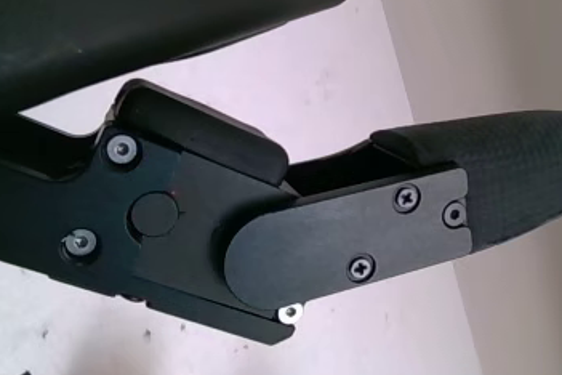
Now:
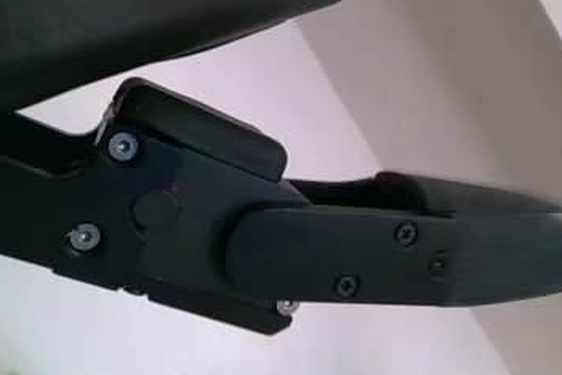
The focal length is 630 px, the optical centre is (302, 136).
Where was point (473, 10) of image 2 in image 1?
out of view
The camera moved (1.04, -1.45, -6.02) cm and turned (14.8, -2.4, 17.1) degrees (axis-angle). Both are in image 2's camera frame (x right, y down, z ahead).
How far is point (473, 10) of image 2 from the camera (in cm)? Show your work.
In image 1: out of view, so can't triangulate
Estimated depth ≈ 65.1 cm
